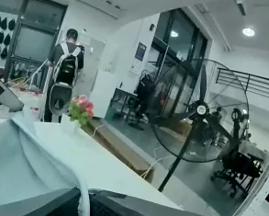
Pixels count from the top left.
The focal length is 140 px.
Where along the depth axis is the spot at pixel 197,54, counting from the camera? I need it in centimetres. The camera sees the spot at pixel 197,54 at a depth of 627cm.
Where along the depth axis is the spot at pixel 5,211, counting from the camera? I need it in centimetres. The camera sees the spot at pixel 5,211 at a depth of 4cm.
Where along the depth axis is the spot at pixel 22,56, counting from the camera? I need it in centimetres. The camera sees the spot at pixel 22,56 at a depth of 228cm.
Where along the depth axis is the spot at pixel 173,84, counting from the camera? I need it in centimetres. The camera sees the spot at pixel 173,84 at a depth of 118cm.
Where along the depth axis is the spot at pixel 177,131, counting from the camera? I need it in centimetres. The camera sees the spot at pixel 177,131 at a depth of 116cm.
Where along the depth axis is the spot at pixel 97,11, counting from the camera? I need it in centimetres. The camera sees the spot at pixel 97,11 at a depth of 284cm.
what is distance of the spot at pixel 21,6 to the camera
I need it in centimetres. The spot at pixel 21,6 is at a depth of 202cm.
